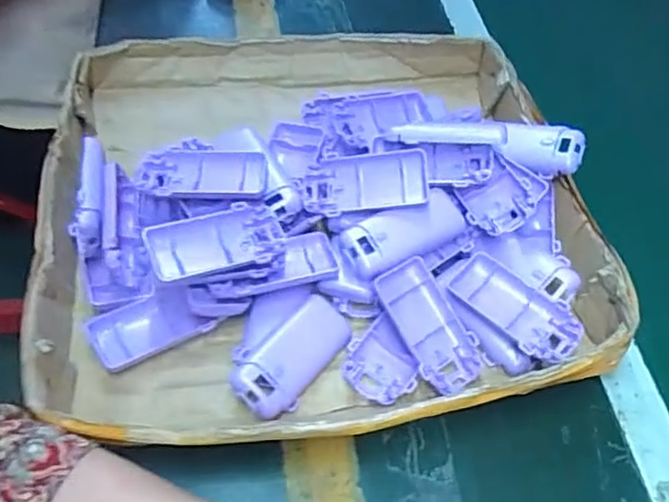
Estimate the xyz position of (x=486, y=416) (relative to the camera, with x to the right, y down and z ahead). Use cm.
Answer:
(10.8, 11.8, 44.6)

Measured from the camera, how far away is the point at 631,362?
0.474 meters

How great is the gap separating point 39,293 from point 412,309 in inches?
9.95

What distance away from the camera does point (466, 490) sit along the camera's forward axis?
41.5 cm

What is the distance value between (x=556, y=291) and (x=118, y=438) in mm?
316

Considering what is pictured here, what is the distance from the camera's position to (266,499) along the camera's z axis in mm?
402

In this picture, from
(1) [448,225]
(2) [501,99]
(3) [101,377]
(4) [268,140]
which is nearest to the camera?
(3) [101,377]

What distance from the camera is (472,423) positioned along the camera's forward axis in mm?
441

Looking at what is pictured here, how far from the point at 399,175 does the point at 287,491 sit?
0.237 meters

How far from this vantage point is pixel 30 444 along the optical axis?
1.111ft

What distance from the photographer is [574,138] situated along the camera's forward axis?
1.672ft

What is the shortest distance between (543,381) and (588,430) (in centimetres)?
7.5

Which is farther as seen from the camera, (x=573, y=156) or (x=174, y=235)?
(x=573, y=156)

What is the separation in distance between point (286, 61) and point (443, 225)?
10.12 inches

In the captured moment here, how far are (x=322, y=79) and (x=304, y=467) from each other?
387 millimetres

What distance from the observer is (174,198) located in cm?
46.2

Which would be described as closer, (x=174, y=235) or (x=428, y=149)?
(x=174, y=235)

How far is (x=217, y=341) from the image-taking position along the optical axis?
0.456m

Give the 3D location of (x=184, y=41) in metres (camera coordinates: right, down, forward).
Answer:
(-0.142, -0.199, 0.593)

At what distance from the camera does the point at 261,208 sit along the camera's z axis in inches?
18.15

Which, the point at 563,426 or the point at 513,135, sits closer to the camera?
the point at 563,426

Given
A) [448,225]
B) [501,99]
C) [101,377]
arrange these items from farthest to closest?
[501,99], [448,225], [101,377]

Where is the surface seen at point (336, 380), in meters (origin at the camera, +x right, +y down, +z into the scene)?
(0.001, 0.091, 0.438)
